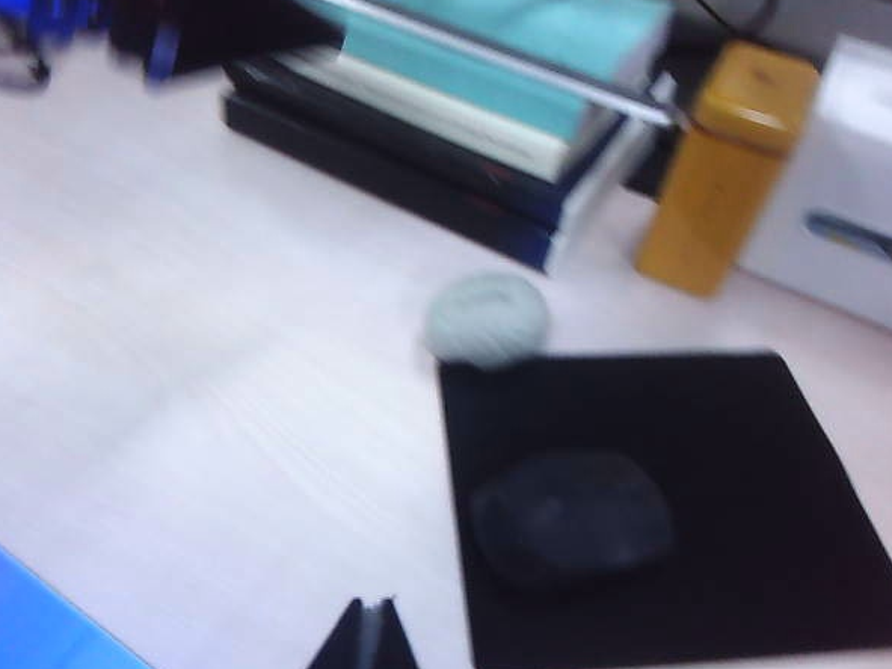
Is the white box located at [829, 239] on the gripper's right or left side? right
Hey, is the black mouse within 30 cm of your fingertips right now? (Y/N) Y
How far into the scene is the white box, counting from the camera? 45 cm
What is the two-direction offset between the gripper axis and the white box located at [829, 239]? right: 26 cm; down: 10 cm
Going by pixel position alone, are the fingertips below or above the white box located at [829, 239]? below
